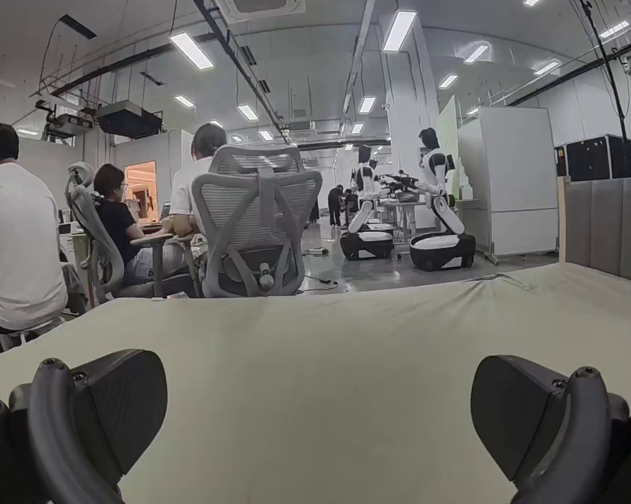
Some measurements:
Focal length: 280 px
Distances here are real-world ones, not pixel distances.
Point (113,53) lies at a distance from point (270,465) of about 724 centimeters.
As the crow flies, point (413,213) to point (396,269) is 97 centimeters.
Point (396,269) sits 299 centimeters from the camera.
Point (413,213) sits 352 centimeters from the camera.
